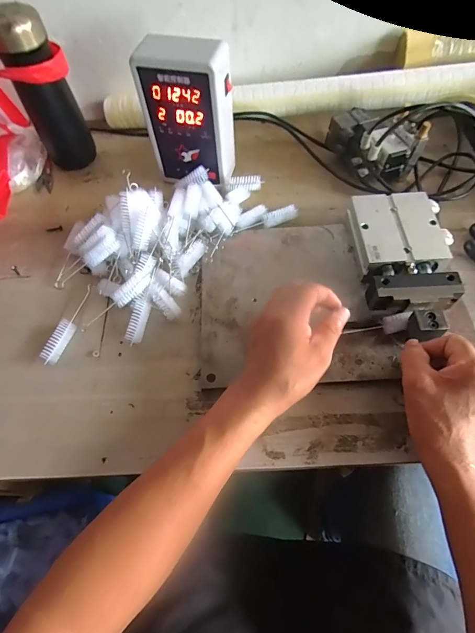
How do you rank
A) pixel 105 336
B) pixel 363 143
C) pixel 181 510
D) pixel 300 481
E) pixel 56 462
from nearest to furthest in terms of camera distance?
pixel 181 510
pixel 56 462
pixel 105 336
pixel 363 143
pixel 300 481

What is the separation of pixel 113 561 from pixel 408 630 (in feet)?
1.055

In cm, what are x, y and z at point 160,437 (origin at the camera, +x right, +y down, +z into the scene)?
(-8.1, 12.7, 37.5)

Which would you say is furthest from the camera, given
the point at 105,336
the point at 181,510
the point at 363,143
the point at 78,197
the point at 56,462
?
the point at 78,197

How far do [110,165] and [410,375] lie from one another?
562mm

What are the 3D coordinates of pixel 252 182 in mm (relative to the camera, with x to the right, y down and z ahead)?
(23, -198, 527)

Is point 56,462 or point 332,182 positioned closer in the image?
point 56,462

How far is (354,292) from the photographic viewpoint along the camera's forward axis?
44.4 cm

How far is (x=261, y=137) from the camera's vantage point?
2.048 feet

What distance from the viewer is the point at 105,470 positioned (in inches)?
14.37

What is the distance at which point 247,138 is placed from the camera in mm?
618

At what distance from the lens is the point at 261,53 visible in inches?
23.29

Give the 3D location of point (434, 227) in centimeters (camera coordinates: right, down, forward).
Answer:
(24.2, -10.9, 43.8)

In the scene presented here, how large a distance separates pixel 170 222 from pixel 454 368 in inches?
14.18

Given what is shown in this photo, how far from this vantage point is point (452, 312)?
0.428 meters

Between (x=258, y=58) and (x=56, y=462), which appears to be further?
(x=258, y=58)

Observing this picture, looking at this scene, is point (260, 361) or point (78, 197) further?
point (78, 197)

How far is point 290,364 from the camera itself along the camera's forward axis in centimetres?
32.8

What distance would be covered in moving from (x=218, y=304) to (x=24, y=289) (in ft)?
0.901

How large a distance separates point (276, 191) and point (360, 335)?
0.274 m

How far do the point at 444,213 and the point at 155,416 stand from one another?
0.490m

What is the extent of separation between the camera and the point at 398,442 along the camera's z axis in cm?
36.5

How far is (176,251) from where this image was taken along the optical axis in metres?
0.460
